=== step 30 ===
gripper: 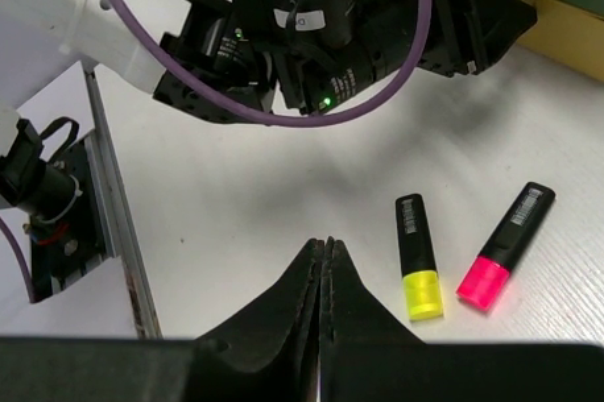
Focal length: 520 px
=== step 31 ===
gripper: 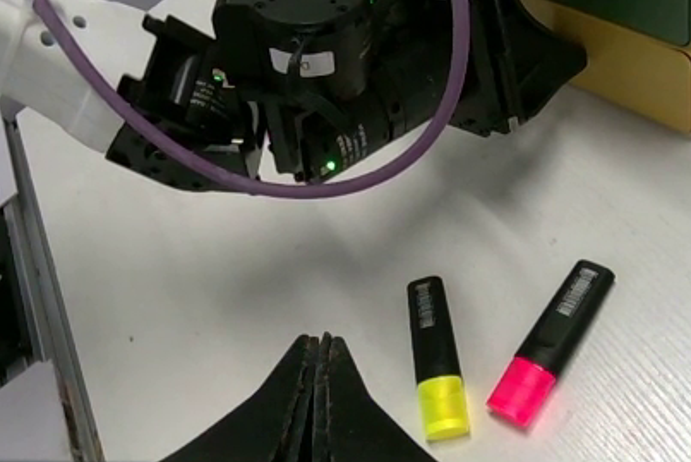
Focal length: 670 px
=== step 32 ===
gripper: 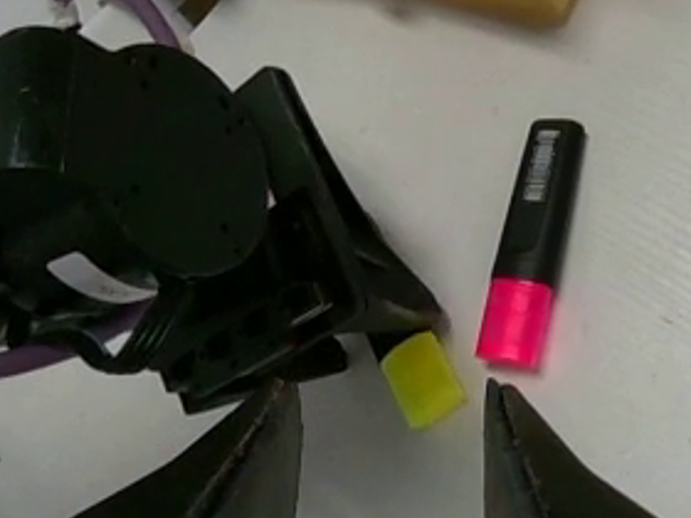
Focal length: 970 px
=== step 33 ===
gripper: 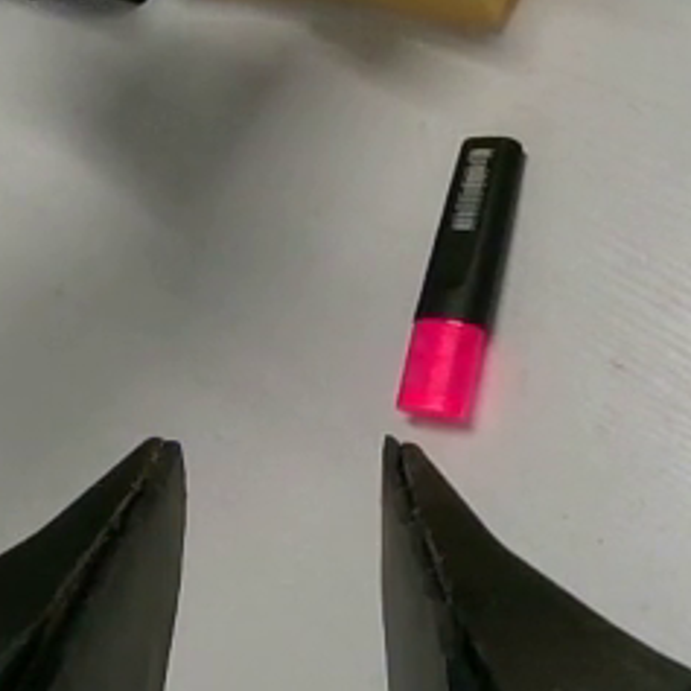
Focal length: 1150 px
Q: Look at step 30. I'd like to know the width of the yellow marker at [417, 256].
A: About 1.0 in, judging by the image.
